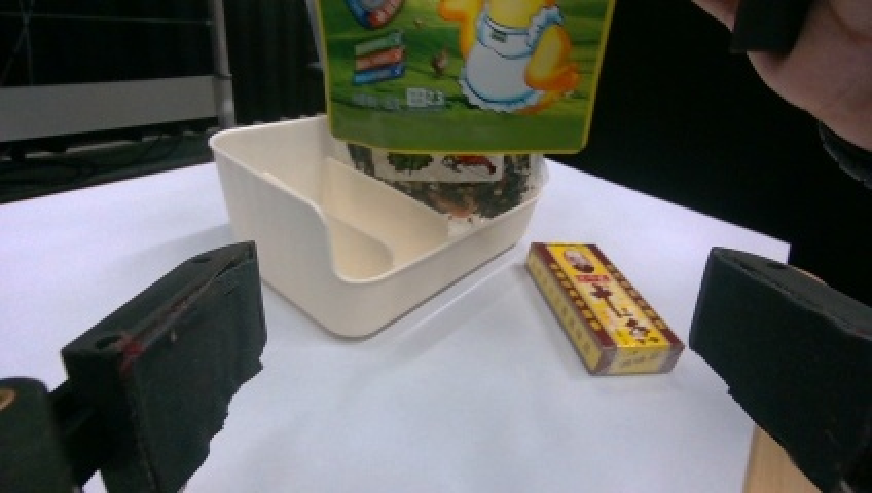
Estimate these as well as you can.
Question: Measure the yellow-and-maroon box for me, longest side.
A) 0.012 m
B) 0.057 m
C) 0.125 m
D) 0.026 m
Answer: C)

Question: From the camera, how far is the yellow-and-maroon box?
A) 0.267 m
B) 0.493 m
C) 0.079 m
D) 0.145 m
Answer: A)

